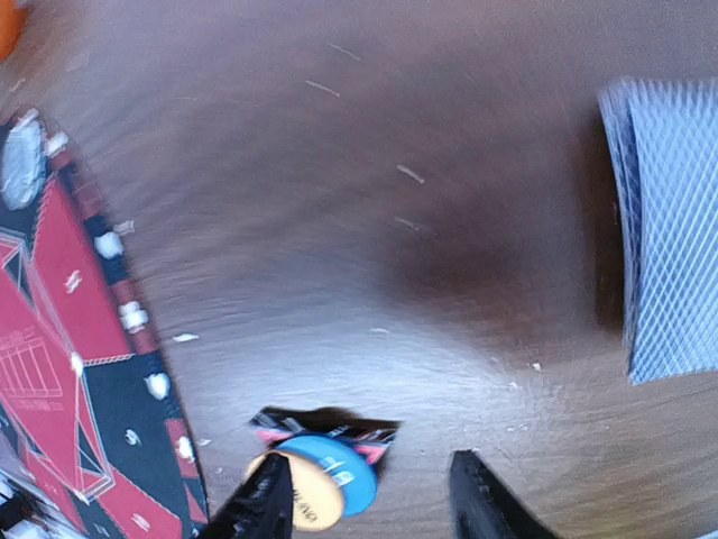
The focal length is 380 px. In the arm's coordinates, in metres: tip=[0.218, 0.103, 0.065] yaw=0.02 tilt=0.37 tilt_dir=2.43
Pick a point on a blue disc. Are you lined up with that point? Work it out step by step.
Blue disc: at (348, 468)
Where the gripper would land: (409, 380)
Error right in the picture ≈ -0.023 m
Error up in the picture ≈ -0.039 m
Picture right, in the arm's axes = (cos(yaw), sin(yaw)) = (cos(0.02), sin(0.02)) = (1.000, 0.020)
Picture up, in the arm's axes = (-sin(yaw), cos(yaw)) = (-0.020, 1.000)
Move = error right × picture right + error up × picture up = -0.023 × (1.000, 0.020) + (-0.039) × (-0.020, 1.000) = (-0.022, -0.039) m
New position = tip + move = (0.218, 0.103) + (-0.022, -0.039) = (0.196, 0.064) m
Length of the move = √((-0.022)² + (-0.039)²) = 0.045 m
Lined up (within 0.02 m)? 0.045 ≥ 0.02, so no
